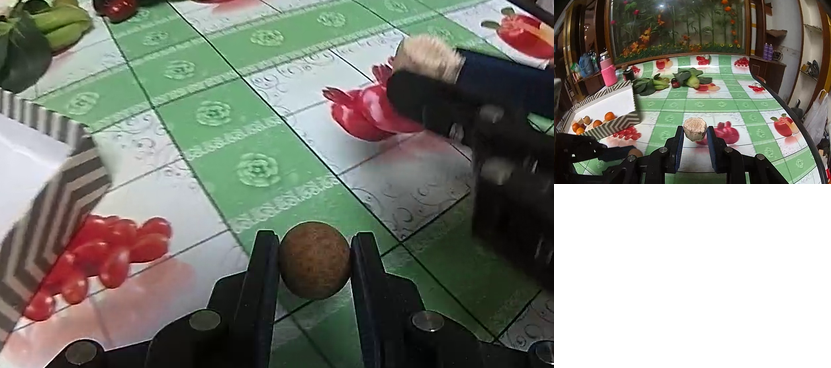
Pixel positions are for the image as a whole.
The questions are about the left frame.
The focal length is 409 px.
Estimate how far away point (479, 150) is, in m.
0.100
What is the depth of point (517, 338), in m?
0.142
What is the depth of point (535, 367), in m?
0.062
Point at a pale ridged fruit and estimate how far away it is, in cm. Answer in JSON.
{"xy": [428, 53], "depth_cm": 14.6}
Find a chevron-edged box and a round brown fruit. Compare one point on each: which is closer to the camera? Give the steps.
Chevron-edged box: pixel (34, 253), depth ≈ 13.5 cm
Round brown fruit: pixel (315, 269), depth ≈ 11.0 cm
Compare the depths: 11.0 < 13.5
Closer: round brown fruit
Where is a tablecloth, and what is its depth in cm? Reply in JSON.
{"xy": [212, 114], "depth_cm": 22.5}
